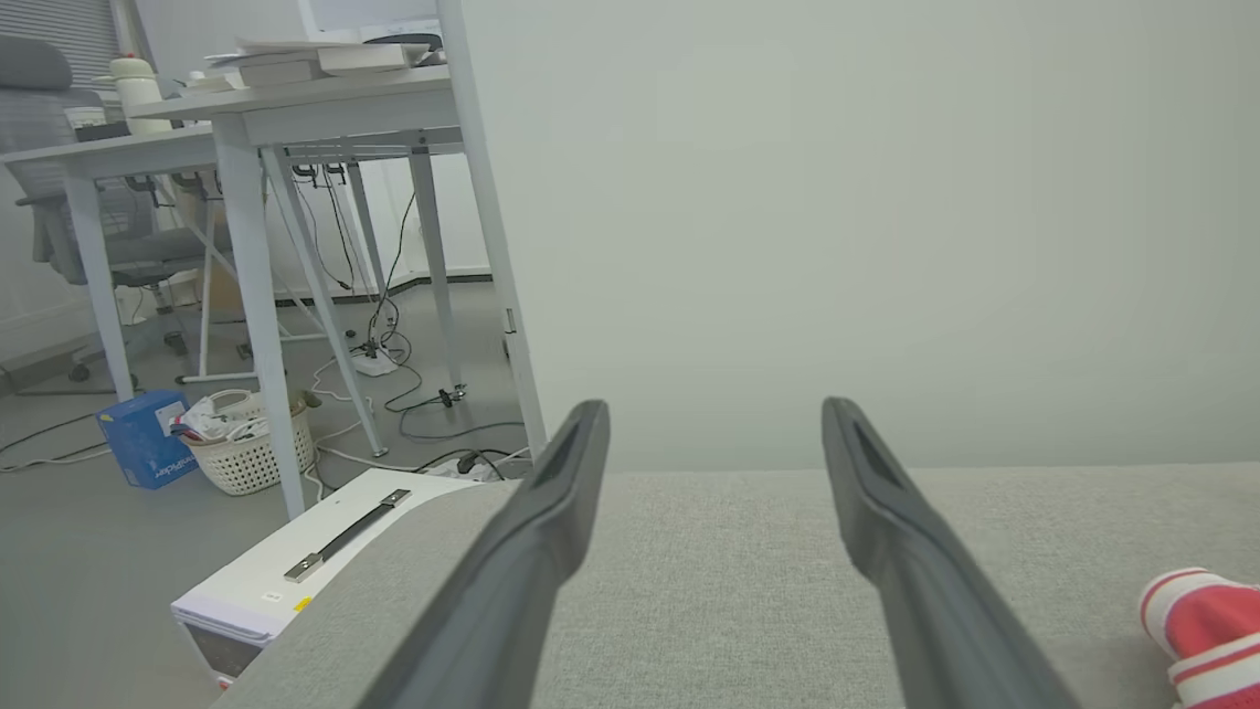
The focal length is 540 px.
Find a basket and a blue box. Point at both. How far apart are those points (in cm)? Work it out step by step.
Basket: pixel (234, 462), depth ≈ 116.4 cm
Blue box: pixel (156, 459), depth ≈ 125.2 cm
Difference across the image ≈ 28.5 cm
Depth difference = 125.2 − 116.4 = 8.8 cm
Total distance = √(difference across the image² + depth difference²) = √(28.5² + 8.8²) = 29.8 cm
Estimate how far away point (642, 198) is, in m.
0.615
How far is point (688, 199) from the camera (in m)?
0.609
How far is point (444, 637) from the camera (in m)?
0.062
